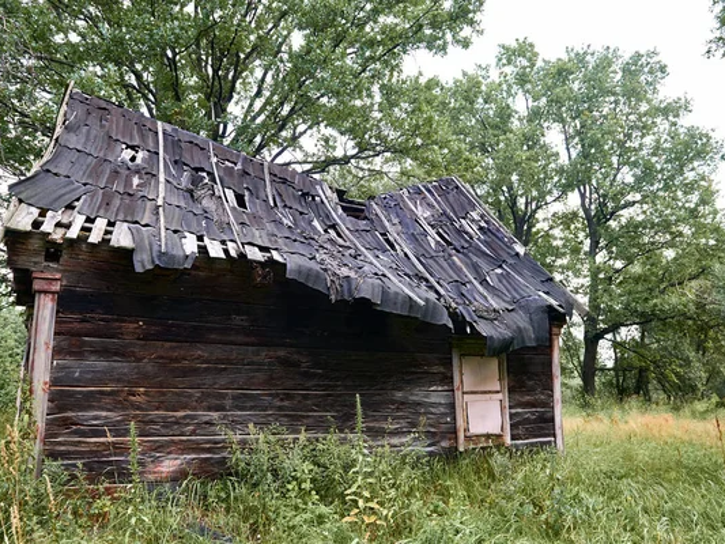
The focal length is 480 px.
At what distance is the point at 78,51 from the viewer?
11.1 m

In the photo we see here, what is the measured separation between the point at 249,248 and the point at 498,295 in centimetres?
368

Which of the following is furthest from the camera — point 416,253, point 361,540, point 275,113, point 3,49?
point 275,113

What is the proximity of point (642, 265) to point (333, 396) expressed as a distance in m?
19.3

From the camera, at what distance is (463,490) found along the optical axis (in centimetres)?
568

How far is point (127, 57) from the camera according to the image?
11.2 meters

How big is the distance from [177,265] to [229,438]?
200 centimetres

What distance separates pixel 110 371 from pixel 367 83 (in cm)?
1019

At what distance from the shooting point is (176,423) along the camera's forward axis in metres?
5.03

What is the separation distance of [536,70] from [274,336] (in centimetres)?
2184

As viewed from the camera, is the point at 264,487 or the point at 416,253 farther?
the point at 416,253

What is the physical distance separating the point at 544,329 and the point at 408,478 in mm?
2835

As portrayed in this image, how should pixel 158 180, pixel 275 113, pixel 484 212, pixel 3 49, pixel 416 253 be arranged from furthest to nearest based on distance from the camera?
1. pixel 275 113
2. pixel 484 212
3. pixel 416 253
4. pixel 158 180
5. pixel 3 49

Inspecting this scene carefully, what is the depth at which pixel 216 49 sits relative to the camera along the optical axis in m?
13.0

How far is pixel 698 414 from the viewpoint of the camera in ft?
54.1

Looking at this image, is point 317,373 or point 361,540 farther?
point 317,373

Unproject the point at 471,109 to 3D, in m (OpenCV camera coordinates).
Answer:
(5.13, -7.68, 23.01)

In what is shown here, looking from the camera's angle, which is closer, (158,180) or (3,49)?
(3,49)

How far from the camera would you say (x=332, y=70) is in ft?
38.4

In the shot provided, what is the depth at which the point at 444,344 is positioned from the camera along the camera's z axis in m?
7.00

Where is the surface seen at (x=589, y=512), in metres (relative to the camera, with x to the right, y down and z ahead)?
(2.21, 2.34, 4.78)

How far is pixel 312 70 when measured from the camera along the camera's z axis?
38.8ft

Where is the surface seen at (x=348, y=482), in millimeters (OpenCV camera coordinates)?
(-140, 2122, 4877)
